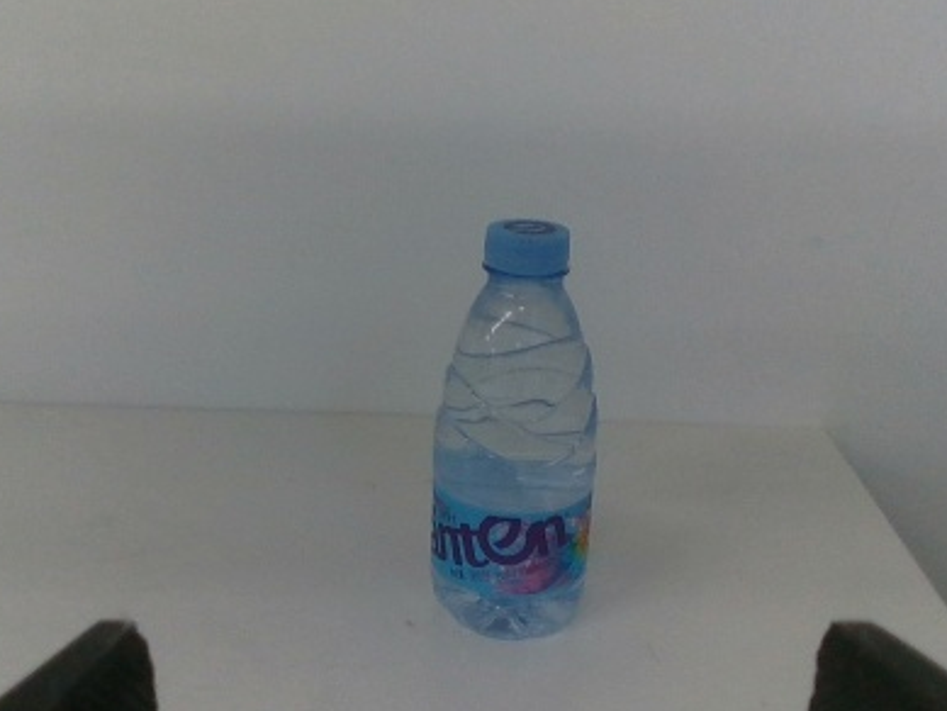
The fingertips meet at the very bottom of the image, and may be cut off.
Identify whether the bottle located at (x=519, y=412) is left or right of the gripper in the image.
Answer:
Right.
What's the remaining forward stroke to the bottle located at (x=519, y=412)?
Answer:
About 11.8 in.
